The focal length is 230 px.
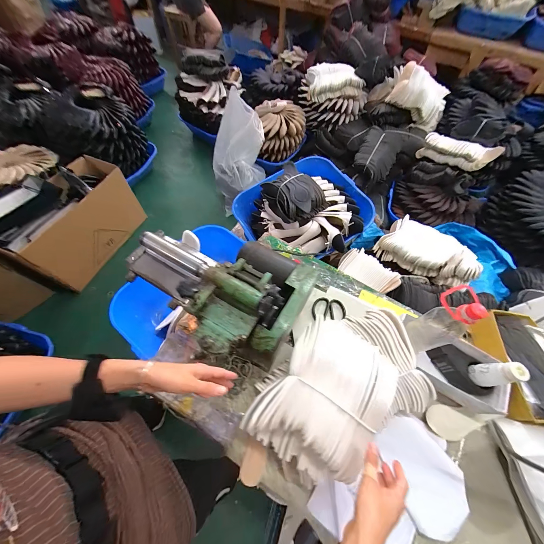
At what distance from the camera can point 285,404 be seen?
0.436 metres

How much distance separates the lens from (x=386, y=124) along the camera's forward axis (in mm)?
1762

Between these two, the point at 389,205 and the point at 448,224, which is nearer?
the point at 448,224

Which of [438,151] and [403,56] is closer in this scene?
[438,151]

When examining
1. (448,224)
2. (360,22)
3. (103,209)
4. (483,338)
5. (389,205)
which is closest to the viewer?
(483,338)

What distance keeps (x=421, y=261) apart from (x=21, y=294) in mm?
1949

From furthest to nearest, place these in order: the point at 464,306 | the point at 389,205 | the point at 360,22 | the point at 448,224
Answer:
1. the point at 360,22
2. the point at 389,205
3. the point at 448,224
4. the point at 464,306

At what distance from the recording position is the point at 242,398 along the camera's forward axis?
59.3 cm

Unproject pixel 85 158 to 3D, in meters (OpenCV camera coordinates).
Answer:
(-1.192, -0.724, 1.471)

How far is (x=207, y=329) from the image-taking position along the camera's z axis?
1.493 ft

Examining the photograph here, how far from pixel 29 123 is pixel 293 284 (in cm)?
250.1

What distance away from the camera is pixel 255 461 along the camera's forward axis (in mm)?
534

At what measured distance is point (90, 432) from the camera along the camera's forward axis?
378 millimetres

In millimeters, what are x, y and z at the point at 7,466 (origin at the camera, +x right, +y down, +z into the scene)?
(-295, 217, 256)

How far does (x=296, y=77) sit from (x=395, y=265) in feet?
6.259

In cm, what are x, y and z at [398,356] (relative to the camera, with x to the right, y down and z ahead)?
(29.6, 19.7, 53.6)

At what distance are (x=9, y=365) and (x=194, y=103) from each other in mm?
2399

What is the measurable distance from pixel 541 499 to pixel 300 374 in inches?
22.96

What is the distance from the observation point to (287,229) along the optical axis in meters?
1.023

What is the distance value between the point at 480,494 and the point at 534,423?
0.212 m

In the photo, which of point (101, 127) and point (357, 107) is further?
point (357, 107)

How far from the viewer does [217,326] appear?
0.458m

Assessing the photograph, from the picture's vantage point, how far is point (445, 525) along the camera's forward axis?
478mm
